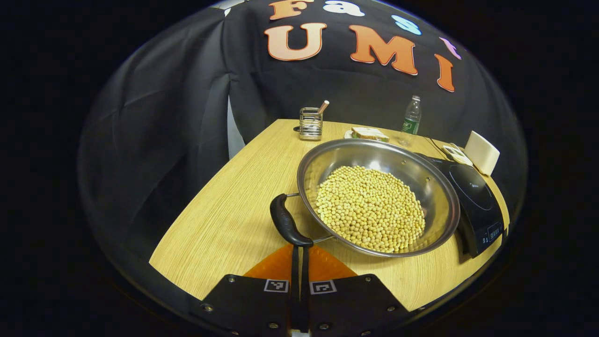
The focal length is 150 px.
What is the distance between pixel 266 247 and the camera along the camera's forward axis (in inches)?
6.93

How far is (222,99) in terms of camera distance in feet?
1.99

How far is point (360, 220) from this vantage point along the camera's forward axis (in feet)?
0.66

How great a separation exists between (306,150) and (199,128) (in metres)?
0.53

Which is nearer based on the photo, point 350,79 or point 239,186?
point 239,186

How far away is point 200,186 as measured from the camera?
62.9 cm

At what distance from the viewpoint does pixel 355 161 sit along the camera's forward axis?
1.028 ft

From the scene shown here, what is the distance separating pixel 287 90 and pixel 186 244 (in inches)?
32.05

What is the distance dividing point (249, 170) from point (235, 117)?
0.55 meters

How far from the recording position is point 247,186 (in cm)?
28.6

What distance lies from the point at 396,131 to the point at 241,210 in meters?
0.75

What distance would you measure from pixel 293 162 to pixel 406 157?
278mm

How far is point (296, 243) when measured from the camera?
122 mm

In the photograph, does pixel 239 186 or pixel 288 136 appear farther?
pixel 288 136

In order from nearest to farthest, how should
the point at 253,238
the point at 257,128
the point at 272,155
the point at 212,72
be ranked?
the point at 253,238 < the point at 272,155 < the point at 212,72 < the point at 257,128

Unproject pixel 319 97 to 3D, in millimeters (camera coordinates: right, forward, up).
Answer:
(100, 672, 427)

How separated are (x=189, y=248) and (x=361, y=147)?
0.40 metres

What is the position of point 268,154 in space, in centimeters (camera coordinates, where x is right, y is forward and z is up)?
(-8.3, 39.4, 5.3)

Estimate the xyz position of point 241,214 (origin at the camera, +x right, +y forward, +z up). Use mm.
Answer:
(-96, 224, -81)

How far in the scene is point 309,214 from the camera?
22.7 cm

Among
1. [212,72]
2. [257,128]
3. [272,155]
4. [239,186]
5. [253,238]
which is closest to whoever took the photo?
[253,238]

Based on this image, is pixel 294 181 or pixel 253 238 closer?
pixel 253 238

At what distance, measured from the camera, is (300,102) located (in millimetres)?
716
